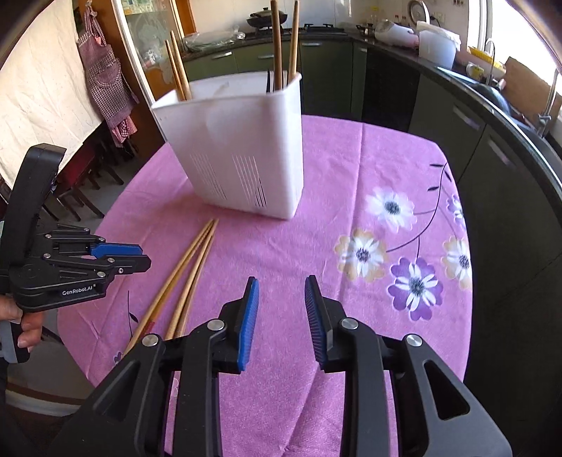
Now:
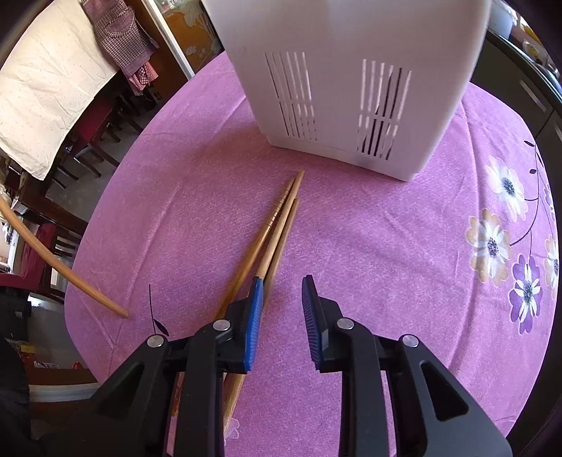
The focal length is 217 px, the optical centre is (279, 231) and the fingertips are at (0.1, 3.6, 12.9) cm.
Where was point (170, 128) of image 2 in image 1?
[145, 188]
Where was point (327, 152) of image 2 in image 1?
[235, 206]
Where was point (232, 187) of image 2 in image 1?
[182, 230]
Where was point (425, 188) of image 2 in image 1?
[302, 221]
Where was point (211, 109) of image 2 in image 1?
[172, 177]
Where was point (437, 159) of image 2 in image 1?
[317, 200]
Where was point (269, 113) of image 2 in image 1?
[199, 185]
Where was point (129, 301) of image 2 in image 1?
[113, 302]
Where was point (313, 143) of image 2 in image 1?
[226, 202]
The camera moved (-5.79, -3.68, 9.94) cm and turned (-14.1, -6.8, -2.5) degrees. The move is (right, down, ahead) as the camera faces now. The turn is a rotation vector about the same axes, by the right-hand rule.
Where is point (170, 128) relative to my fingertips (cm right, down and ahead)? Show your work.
Match in image 1: (145, 188)
Lens distortion: too large to triangulate
Depth: about 23.4 cm
Right of the camera: about -14.1 cm
Down from the camera: about -13.5 cm
From the fingertips = (right, down, depth) - fingertips = (-14.1, -13.5, 23.4) - (0.1, 3.6, 12.9) = (-14.2, -17.1, 10.5) cm
Between the fingers? no
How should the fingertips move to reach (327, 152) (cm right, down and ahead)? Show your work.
Match in image 1: (235, 206)
Lens distortion: small
Without the rotation = (235, 206) rotated by (14.1, 6.8, 2.5) degrees = (262, 149)
Parallax in x = 262 - 327 = -65 px
Pixels from centre = 262 - 279 = -17 px
Depth = (focal length * move right - pixels from centre * move ahead) / parallax = (217 * (-5.79) - (-17) * 9.94) / (-65) = (-1256.43 - (-168.98)) / (-65) = -1087.45 / (-65) = 16.7 cm
Right of the camera: about 4.0 cm
Down from the camera: about -6.5 cm
From the fingertips = (right, down, depth) - fingertips = (4.0, -6.5, 16.7) - (0.1, 3.6, 12.9) = (3.9, -10.1, 3.8) cm
Between the fingers? no
